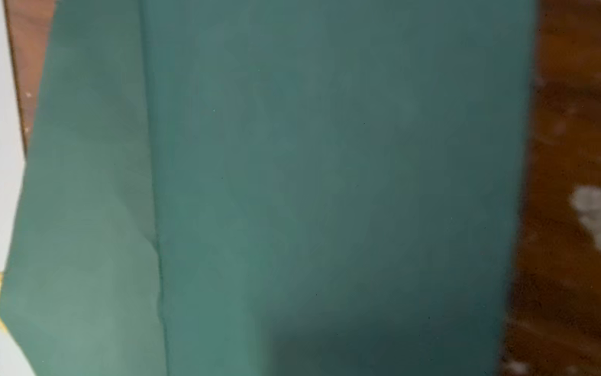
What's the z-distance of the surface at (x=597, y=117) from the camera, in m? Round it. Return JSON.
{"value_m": 0.07}
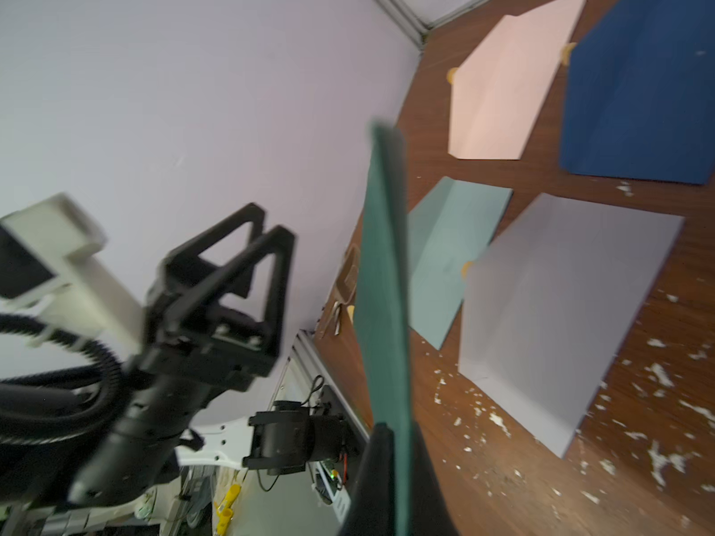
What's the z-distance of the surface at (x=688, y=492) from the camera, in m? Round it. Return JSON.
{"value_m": 0.19}
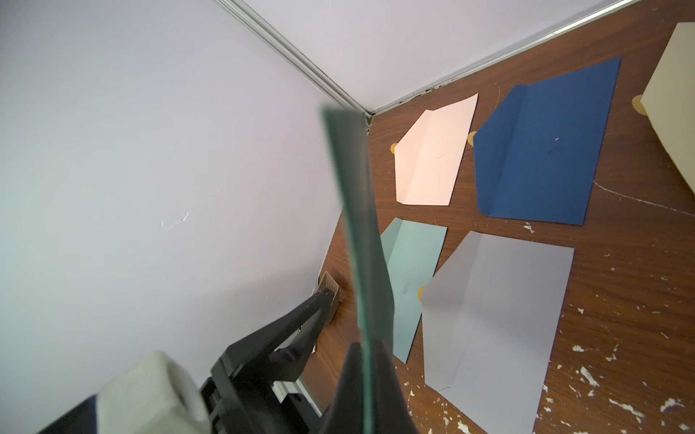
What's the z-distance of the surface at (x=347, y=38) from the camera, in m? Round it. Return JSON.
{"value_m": 0.59}
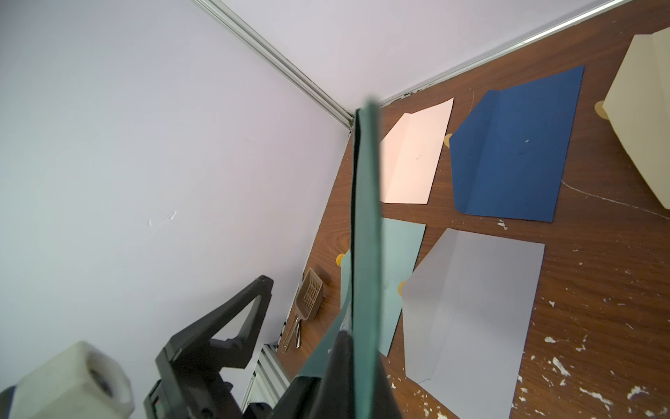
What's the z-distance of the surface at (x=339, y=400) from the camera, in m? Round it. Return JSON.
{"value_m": 0.06}
